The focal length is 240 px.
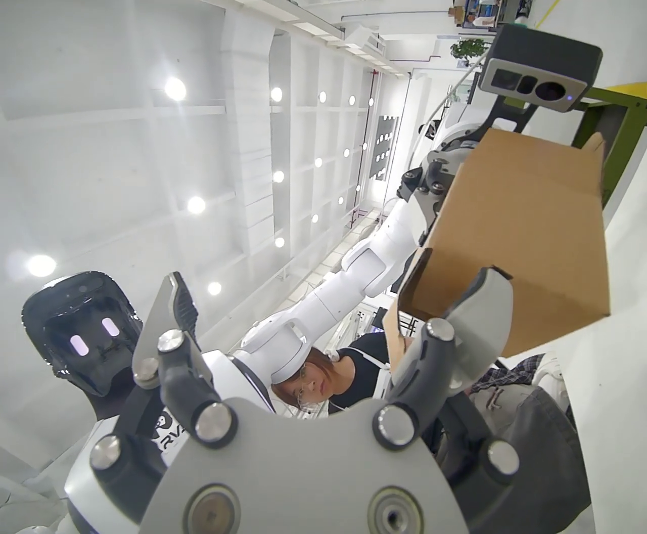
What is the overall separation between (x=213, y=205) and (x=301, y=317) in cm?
427.6

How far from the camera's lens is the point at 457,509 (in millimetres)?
44

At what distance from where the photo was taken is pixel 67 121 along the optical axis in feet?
8.590

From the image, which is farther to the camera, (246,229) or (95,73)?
(246,229)

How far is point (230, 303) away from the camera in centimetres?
515.8

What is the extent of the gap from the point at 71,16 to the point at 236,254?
3884 millimetres

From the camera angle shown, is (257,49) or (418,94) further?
(418,94)

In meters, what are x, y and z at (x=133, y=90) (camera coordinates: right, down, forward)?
(-2.296, -2.223, 3.018)

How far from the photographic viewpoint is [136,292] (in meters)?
3.723

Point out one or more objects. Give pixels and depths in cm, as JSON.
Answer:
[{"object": "carton", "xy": [531, 218], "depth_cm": 11.6}]

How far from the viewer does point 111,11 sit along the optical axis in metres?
2.535

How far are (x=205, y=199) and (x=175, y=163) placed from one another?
2.394 feet

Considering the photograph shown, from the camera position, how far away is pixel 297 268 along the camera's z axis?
6.525m

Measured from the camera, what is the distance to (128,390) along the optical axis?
40.0 cm

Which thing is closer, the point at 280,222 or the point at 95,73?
the point at 95,73

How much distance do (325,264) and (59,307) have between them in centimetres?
703.4

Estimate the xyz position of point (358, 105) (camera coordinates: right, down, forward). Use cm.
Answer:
(131.8, -421.2, 640.4)

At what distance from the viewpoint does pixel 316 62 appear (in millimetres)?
4835
